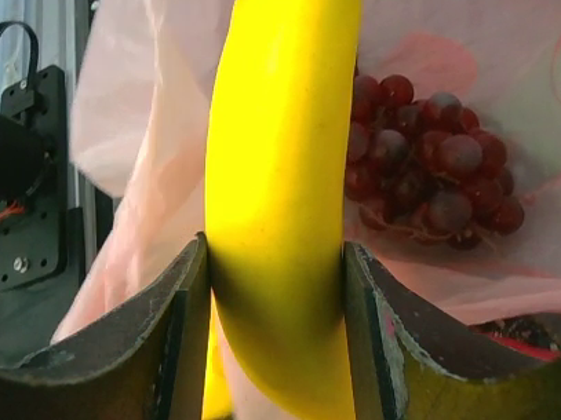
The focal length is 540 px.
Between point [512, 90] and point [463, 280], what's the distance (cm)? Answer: 11.7 cm
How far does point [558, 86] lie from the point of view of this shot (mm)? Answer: 291 mm
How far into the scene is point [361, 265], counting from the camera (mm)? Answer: 123 mm
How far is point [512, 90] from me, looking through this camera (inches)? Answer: 12.0 in
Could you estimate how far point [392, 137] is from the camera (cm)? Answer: 28.1 cm
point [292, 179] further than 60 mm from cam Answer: Yes
